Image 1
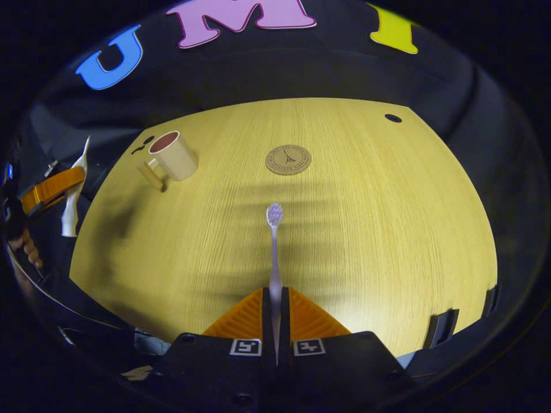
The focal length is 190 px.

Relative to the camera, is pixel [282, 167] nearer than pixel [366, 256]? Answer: nope
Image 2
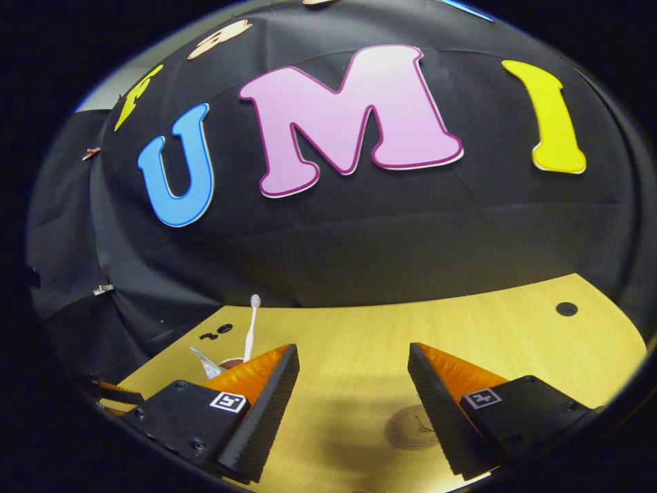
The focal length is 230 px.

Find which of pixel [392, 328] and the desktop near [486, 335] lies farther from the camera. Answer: pixel [392, 328]
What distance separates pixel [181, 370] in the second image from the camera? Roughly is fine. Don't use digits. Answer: three hundred twenty-three millimetres
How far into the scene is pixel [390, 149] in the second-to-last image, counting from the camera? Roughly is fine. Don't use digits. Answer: three hundred thirty-three millimetres
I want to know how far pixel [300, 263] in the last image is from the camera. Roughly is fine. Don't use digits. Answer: four hundred seventy millimetres
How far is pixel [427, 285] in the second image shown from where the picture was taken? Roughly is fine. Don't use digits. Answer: four hundred twelve millimetres
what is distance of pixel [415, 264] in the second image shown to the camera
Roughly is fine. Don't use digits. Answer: three hundred ninety-seven millimetres
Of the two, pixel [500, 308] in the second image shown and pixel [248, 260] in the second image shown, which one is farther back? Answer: pixel [248, 260] in the second image shown
